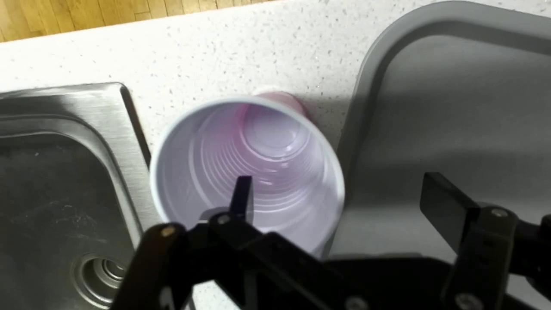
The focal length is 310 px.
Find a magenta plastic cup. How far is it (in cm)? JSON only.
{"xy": [246, 136], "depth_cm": 26.1}
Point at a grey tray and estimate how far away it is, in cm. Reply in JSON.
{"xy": [448, 116], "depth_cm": 23.8}
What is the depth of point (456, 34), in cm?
21.7
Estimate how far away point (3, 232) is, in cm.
50.2
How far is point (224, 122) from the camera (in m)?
0.227
